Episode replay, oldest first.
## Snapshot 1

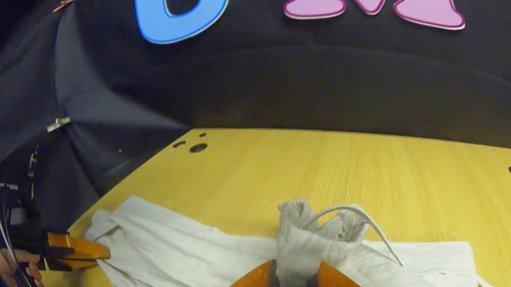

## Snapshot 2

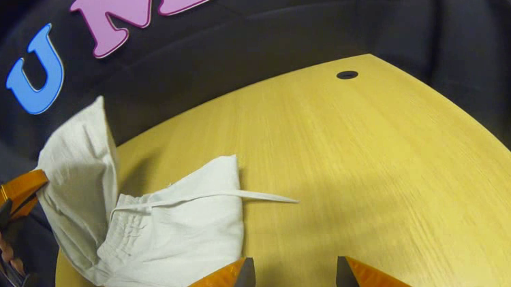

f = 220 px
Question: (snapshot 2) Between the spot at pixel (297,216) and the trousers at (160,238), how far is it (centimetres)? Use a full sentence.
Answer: The real-world distance between the trousers at (160,238) and the spot at pixel (297,216) is approximately 20.4cm.

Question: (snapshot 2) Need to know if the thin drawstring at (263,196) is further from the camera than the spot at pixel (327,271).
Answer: Yes

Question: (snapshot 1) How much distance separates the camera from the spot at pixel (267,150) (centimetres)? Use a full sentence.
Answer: The distance between the lens and the spot at pixel (267,150) is 48.1cm.

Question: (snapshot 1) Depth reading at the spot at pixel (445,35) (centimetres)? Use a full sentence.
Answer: In camera coordinates, the spot at pixel (445,35) has a depth of 27.5cm.

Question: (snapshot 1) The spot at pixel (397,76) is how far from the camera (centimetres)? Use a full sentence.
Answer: The depth of the spot at pixel (397,76) is 38.8cm.

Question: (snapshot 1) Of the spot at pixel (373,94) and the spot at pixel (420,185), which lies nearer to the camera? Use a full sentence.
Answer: Checking the spot at pixel (373,94) against the spot at pixel (420,185), the one with less depth is the spot at pixel (420,185).

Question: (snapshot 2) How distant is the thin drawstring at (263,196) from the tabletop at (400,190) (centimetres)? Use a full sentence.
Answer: Measured point to point, the tabletop at (400,190) and the thin drawstring at (263,196) are 18.2cm apart.

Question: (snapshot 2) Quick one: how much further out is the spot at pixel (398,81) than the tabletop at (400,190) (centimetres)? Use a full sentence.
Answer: Subtracting the depth of the tabletop at (400,190) from that of the spot at pixel (398,81) gives 19.0cm.

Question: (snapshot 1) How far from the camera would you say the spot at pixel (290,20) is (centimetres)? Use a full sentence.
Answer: Along the camera's viewing axis, the spot at pixel (290,20) is 39.8cm out.

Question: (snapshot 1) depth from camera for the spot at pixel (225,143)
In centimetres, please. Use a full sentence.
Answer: Measured from the camera, the spot at pixel (225,143) is 54.3cm away.

